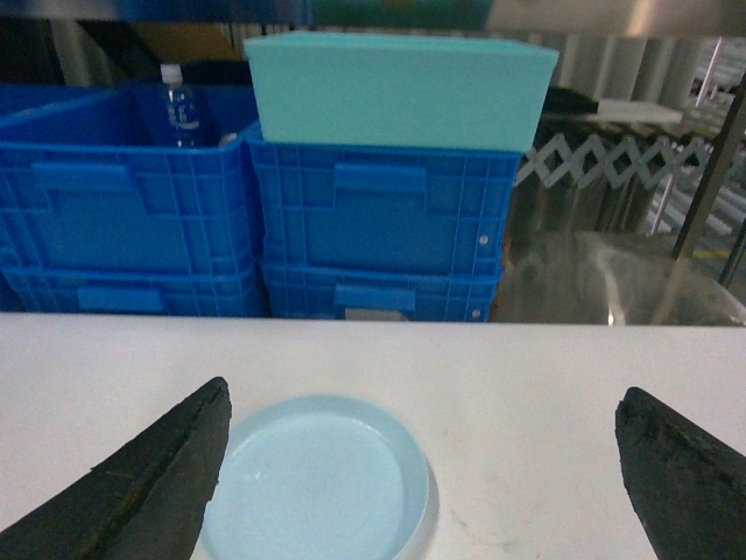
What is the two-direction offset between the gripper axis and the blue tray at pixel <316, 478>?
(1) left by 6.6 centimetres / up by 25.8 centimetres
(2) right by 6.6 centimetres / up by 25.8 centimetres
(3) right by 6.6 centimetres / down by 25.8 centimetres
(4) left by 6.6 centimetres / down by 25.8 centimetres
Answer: 4
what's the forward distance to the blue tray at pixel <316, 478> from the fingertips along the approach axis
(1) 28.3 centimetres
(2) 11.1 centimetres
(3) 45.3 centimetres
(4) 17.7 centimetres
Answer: 4
